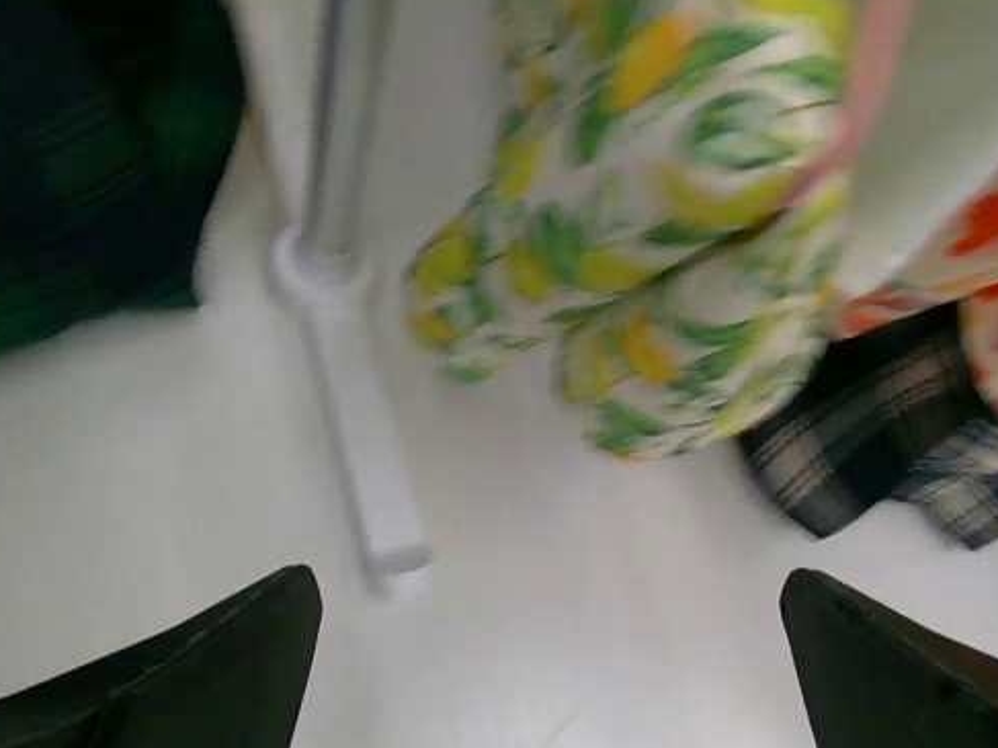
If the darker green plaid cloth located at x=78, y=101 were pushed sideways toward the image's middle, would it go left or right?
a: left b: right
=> b
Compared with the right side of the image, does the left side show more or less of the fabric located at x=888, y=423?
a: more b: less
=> b
